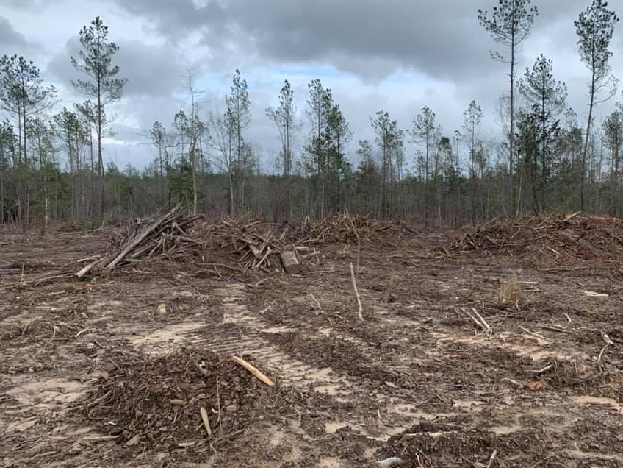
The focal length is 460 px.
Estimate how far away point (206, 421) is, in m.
3.326
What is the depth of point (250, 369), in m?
4.039
